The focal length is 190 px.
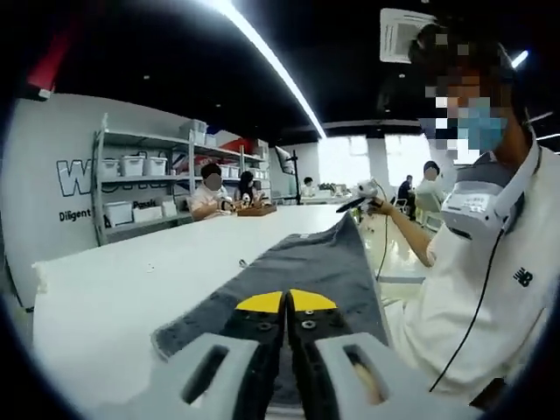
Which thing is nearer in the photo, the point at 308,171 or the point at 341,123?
the point at 341,123

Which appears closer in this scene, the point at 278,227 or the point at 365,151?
the point at 278,227

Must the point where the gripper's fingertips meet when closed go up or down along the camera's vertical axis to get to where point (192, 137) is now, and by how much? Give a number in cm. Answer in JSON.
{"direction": "up", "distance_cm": 118.0}

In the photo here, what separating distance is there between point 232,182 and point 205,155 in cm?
85.1

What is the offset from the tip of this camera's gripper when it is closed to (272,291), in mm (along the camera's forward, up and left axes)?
(240, -123, 19)

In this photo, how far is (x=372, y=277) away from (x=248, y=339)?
15.56 inches

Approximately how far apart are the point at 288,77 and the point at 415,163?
5.307 m

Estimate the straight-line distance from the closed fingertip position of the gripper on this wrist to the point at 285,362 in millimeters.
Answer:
151

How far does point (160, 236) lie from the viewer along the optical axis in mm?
898

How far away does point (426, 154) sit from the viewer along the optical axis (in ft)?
15.713

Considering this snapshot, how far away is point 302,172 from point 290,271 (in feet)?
20.152

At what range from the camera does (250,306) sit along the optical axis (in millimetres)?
88

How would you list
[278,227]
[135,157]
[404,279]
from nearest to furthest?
[404,279] < [278,227] < [135,157]

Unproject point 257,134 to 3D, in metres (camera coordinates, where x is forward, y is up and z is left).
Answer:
(5.442, 2.371, 0.795)

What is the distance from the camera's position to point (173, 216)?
231.2 cm

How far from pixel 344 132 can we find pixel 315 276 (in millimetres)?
6458

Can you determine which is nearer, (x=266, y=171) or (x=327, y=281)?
(x=327, y=281)

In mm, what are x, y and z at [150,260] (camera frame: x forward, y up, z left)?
(522, -182, 479)

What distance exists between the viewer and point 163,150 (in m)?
2.631

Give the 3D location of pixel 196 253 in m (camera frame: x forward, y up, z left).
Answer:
(0.625, -0.163, 0.324)

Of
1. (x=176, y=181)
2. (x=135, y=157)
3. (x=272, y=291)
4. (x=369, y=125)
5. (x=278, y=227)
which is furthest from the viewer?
(x=369, y=125)

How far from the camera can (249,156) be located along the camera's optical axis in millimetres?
4493

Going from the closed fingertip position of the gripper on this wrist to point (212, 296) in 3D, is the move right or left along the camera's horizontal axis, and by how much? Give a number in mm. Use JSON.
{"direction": "left", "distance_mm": 146}

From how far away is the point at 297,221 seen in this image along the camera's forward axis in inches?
46.53

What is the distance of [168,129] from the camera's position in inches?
106.79

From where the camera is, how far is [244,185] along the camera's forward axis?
2.630 m

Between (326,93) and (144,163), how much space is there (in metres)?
3.937
